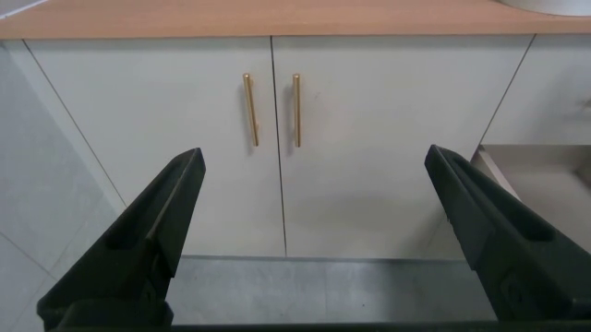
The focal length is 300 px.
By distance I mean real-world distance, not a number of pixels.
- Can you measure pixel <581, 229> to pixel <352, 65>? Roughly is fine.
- 661 millimeters
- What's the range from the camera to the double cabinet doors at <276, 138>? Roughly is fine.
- 604 millimeters
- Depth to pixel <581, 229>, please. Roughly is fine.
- 671 millimeters
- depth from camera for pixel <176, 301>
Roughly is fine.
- 937 millimeters
